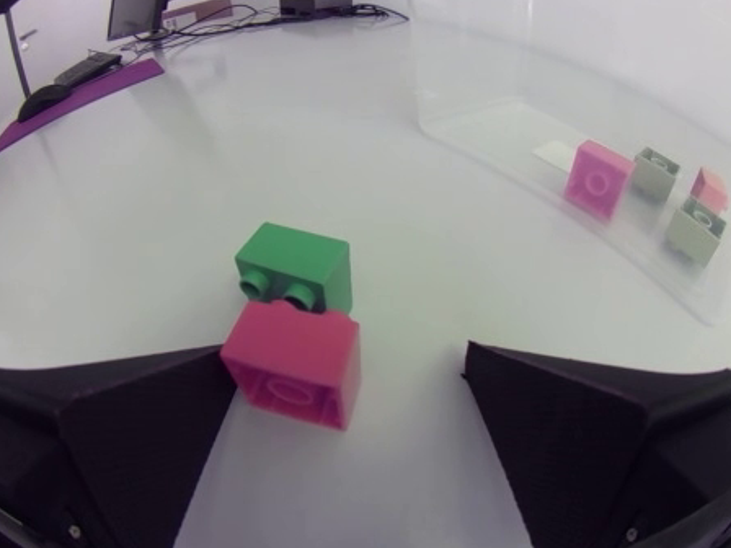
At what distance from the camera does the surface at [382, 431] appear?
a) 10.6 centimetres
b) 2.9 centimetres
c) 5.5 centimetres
a
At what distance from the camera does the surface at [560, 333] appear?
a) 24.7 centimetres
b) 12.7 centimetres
b
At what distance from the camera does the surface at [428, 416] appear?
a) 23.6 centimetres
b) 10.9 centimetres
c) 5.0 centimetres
b
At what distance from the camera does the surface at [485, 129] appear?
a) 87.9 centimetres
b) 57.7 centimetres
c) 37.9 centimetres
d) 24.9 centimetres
d
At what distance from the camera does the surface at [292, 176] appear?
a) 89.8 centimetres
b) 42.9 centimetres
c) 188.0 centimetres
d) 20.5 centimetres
d
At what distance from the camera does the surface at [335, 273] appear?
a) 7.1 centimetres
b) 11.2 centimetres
b
